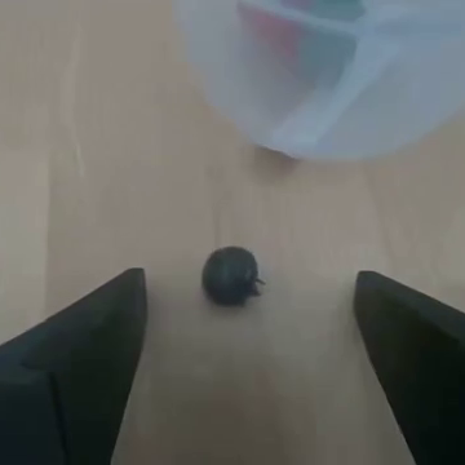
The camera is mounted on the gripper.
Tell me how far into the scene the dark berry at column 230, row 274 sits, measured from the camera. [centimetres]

Approx. 10.9cm

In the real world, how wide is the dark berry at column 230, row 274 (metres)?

Approx. 0.015m

